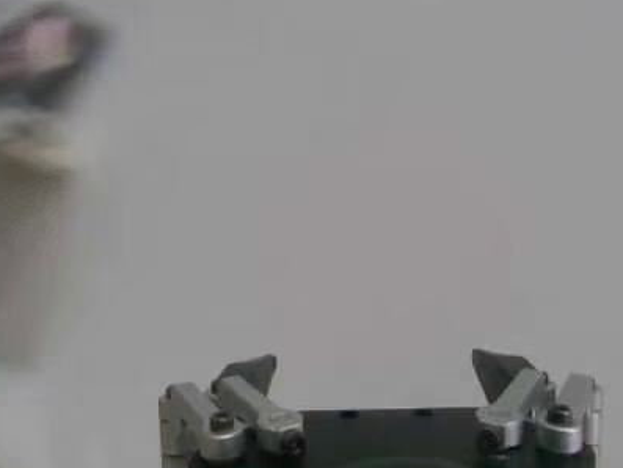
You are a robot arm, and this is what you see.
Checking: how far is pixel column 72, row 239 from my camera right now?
Around 74.1 centimeters.
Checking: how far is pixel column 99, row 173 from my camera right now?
Around 78.2 centimeters.
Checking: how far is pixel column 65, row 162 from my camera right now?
Around 86.1 centimeters.
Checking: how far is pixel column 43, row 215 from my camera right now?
Around 81.9 centimeters.
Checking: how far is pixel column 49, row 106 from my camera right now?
Around 90.2 centimeters.
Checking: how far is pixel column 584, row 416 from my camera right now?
Around 14.7 centimeters.
